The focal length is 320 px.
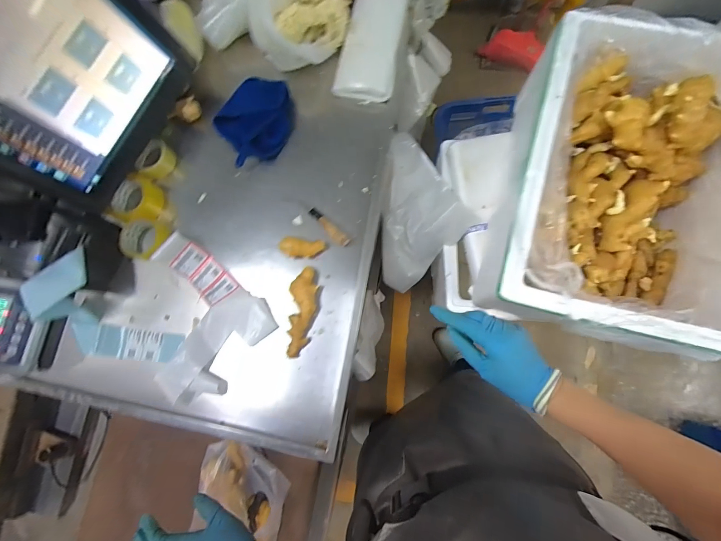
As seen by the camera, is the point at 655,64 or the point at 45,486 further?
the point at 45,486

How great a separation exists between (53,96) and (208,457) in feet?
2.796

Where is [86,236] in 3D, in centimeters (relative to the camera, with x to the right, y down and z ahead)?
(-56.4, -7.0, 65.2)

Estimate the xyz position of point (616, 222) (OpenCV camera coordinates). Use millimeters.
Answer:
(470, -88, 581)

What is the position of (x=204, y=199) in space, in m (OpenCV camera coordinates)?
(-0.357, -0.162, 0.724)

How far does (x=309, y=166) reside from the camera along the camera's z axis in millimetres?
711

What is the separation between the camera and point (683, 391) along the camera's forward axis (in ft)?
4.146

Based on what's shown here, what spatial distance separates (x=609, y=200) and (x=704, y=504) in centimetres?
47.3

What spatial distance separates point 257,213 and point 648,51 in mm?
806

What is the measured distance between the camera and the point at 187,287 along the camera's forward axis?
0.702 m

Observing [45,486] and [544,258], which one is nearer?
[544,258]

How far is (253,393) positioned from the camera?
64.0 cm

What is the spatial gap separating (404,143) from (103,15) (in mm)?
650

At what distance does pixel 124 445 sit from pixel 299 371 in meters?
0.687

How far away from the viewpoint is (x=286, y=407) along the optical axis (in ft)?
2.063

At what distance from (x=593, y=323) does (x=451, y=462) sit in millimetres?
294

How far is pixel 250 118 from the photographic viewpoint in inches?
26.91

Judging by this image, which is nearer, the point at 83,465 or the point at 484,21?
the point at 83,465

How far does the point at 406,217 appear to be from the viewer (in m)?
0.786

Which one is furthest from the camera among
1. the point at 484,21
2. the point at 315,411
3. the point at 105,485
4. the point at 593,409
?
the point at 484,21

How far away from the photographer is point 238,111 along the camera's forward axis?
68.2cm

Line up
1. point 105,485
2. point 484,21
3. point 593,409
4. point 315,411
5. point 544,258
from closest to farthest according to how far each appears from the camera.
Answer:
1. point 593,409
2. point 544,258
3. point 315,411
4. point 105,485
5. point 484,21

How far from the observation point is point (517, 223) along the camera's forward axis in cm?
51.5
